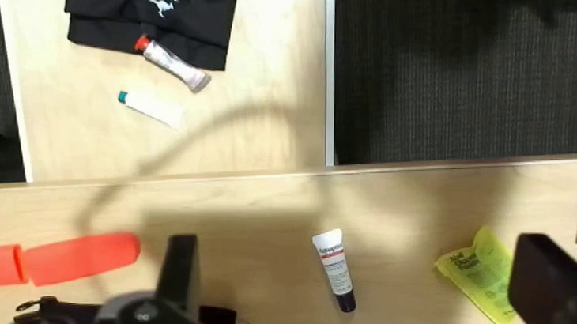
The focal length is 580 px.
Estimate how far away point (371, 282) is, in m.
0.577
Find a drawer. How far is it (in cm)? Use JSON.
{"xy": [286, 9], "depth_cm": 58.7}
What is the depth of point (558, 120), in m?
1.267
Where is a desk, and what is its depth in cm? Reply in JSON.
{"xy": [420, 199], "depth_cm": 54.9}
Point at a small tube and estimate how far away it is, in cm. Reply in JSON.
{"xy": [333, 270], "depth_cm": 56.3}
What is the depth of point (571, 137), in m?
1.276
